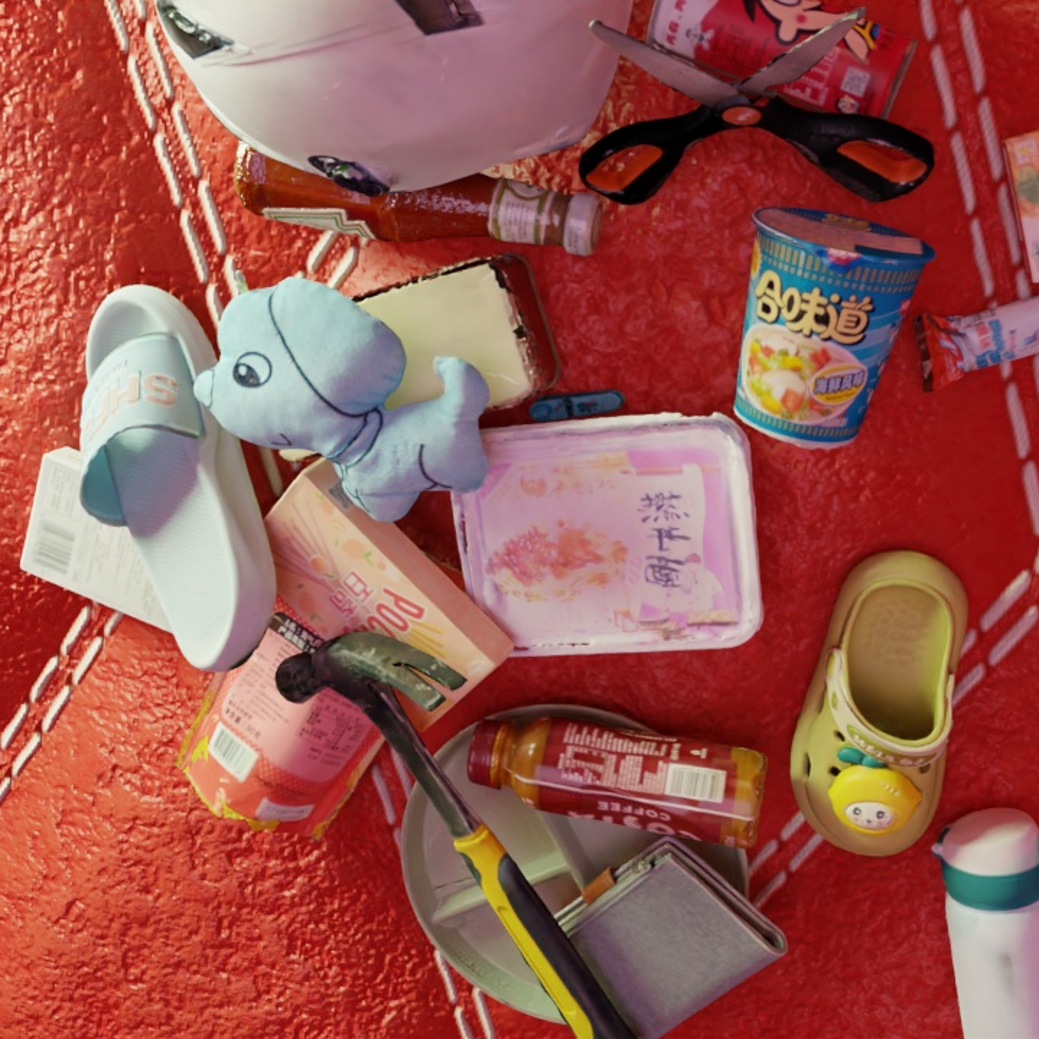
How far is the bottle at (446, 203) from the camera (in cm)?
74.5
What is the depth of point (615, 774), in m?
0.758
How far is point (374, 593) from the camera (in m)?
0.764
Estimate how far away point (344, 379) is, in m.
0.694
